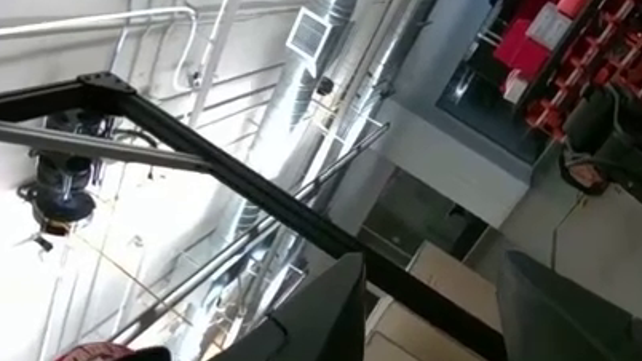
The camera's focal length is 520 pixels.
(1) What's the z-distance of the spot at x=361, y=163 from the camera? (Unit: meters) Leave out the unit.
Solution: 5.830
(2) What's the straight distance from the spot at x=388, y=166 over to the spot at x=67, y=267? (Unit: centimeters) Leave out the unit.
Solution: 337.5
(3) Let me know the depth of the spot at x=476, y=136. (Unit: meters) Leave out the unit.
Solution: 5.401
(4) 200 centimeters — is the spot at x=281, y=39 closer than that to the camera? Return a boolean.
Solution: false
